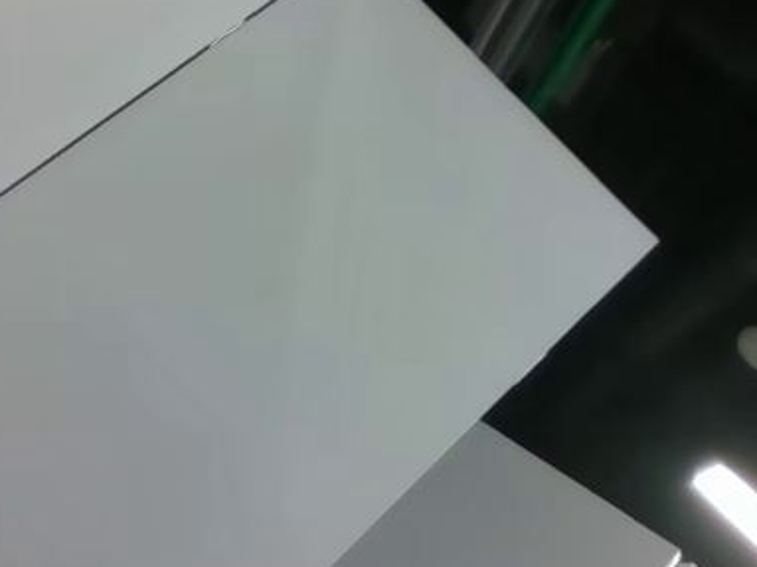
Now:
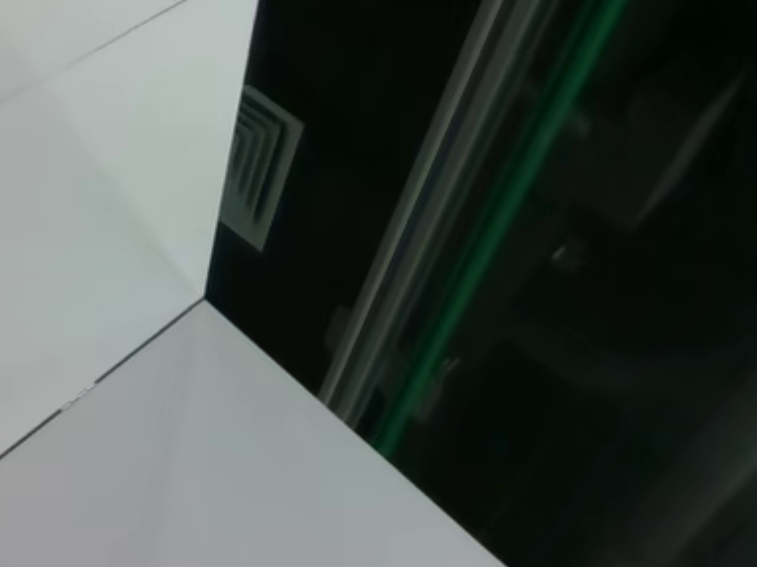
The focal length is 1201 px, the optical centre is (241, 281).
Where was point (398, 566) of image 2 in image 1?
[543, 226]
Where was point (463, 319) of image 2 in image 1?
out of view
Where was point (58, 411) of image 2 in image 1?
[206, 47]
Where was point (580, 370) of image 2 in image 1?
[742, 57]
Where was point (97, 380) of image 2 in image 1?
[247, 18]
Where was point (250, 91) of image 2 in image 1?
out of view
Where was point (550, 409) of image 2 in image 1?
[703, 99]
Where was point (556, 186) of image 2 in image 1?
out of view
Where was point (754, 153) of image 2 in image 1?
out of view
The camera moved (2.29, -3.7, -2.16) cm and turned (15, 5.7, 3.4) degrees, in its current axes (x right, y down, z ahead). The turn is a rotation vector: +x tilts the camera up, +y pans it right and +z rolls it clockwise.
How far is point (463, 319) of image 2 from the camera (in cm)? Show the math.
Match in image 1: out of view, so can't triangulate
Estimated depth ≈ 296.8 cm
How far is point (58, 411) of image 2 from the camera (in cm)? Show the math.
Match in image 1: (206, 47)
Lens distortion: small
Without the rotation = (206, 47) rotated by (-15, -5.7, -3.4) degrees = (82, 370)
Shift in y = 370 − 411 = -41 px
Pixels from centre = 370 − 281 = 89 px
Depth = (focal length × move down − pixels from centre × move ahead) ÷ shift = (1201 × (-3.7) − 89 × (-2.16)) ÷ (-41) = (-4443.7 − (-192.24)) ÷ (-41) = -4251.46 ÷ (-41) = 103.7 cm
